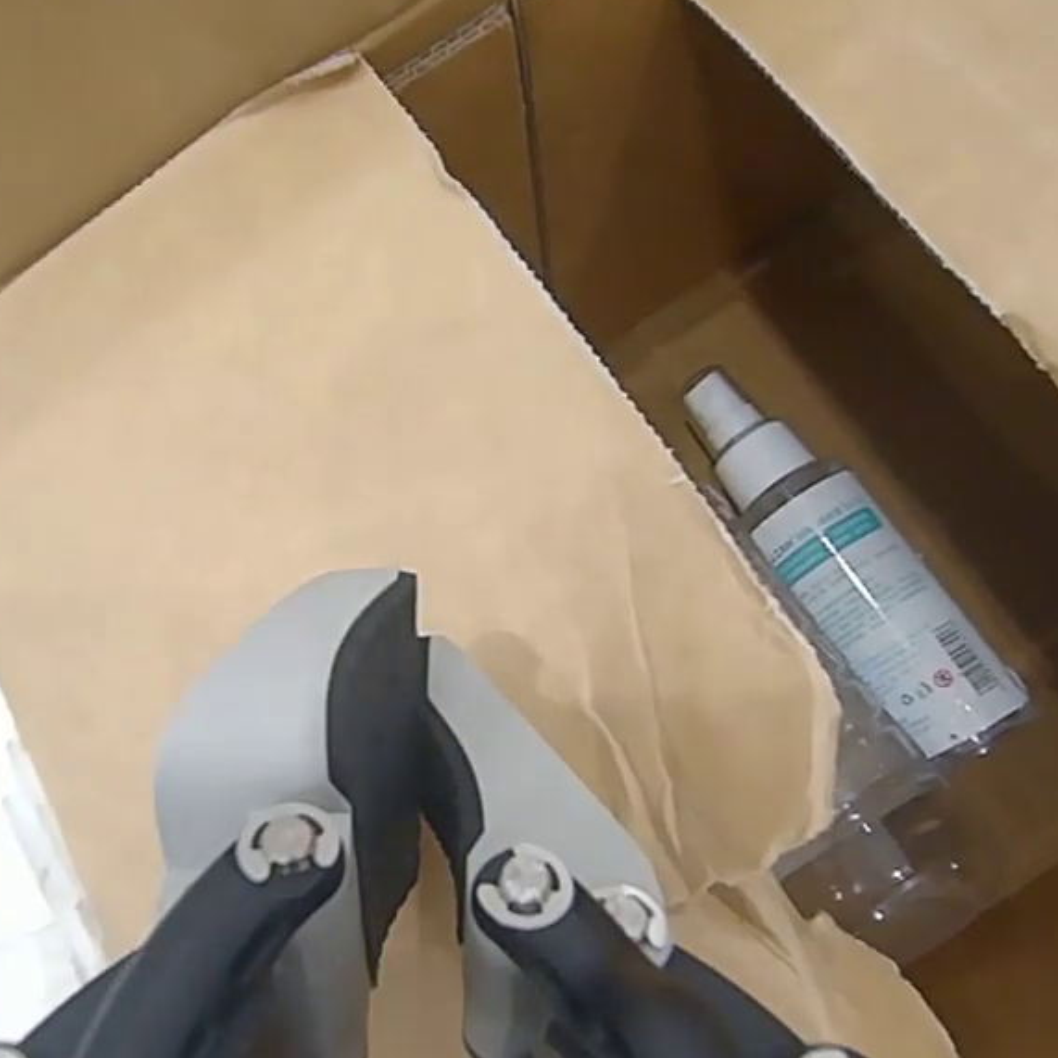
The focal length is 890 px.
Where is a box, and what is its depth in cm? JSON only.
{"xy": [969, 62], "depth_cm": 14.8}
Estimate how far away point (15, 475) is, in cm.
16.8
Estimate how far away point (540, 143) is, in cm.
21.1
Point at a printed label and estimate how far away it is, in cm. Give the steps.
Pixel: (829, 543)
Edges: (793, 501), (984, 735)
Apparent size = √((984 − 793)² + (735 − 501)²) = 302 px
Real size ≈ 8.4 cm
Distance from the camera = focal length × real size ÷ apparent size = 890 × 8.4 ÷ 302 = 24.8 cm
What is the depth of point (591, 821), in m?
0.095
